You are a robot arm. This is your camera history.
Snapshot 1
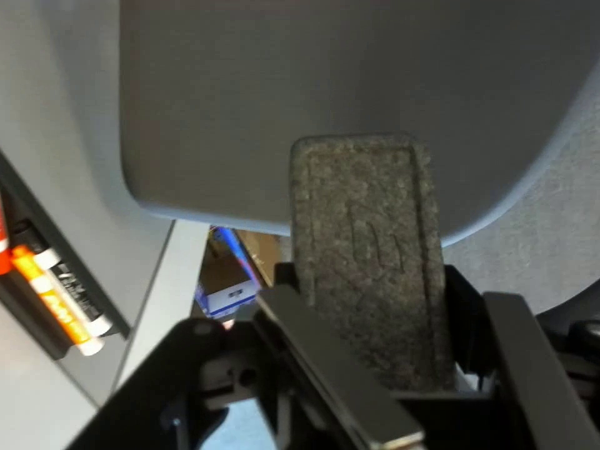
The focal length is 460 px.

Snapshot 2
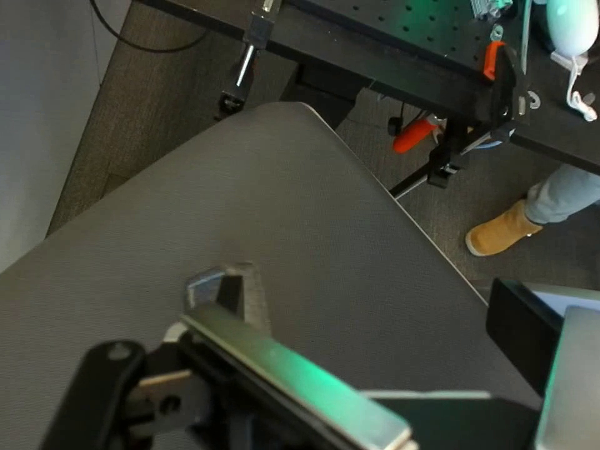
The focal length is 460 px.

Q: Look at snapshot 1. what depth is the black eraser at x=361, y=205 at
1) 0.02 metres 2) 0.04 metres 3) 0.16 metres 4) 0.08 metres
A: 3)
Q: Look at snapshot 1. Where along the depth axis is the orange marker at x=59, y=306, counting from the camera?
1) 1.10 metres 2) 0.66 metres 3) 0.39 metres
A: 3)
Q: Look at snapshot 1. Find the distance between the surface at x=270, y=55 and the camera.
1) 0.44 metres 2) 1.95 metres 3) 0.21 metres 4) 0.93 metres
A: 1)
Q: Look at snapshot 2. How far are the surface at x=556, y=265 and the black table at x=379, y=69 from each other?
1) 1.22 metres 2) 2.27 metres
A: 1)
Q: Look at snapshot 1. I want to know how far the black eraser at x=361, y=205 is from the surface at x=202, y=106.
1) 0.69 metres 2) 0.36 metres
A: 2)
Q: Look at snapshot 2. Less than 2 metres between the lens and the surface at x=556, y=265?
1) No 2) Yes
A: 2)
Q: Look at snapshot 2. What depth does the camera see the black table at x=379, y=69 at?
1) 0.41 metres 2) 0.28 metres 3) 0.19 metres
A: 1)
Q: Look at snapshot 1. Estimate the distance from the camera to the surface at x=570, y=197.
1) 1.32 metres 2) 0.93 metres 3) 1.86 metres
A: 1)
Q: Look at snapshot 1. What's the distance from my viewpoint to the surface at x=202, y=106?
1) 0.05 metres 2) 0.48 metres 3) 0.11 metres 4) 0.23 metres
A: 2)
